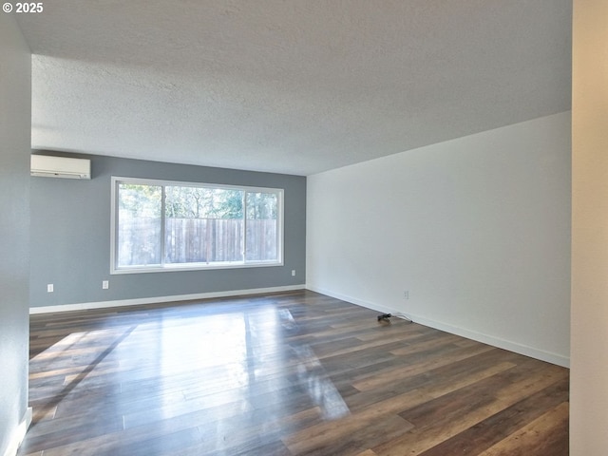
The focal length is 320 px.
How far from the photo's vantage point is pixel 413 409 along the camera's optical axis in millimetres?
2215

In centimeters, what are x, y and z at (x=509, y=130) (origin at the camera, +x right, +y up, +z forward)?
(219, 104, 336)

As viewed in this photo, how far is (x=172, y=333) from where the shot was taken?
12.5 ft

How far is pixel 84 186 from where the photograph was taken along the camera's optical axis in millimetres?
4934

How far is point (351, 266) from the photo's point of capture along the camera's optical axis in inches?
220

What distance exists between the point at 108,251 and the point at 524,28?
5.68m

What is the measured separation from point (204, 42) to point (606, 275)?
227cm

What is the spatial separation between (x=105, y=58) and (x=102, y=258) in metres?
3.86

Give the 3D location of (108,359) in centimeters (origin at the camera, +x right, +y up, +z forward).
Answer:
(-188, -127, 304)

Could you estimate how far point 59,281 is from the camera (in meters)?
4.79

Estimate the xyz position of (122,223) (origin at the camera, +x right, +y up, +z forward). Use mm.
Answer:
(-3018, 71, 5230)

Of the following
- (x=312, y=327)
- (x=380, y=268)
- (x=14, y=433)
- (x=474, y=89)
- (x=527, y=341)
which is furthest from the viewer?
(x=380, y=268)

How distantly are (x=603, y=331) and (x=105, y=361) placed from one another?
361 cm

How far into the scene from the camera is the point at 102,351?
325cm

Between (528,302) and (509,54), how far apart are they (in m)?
2.41

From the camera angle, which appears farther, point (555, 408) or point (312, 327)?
point (312, 327)

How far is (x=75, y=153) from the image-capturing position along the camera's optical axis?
4.85 metres

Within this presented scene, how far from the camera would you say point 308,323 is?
426 cm

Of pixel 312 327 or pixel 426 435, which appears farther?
pixel 312 327

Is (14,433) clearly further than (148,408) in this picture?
No

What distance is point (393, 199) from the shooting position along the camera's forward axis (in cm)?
475

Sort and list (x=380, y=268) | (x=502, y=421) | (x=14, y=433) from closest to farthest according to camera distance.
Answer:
(x=14, y=433)
(x=502, y=421)
(x=380, y=268)

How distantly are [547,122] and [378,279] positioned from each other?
2931mm
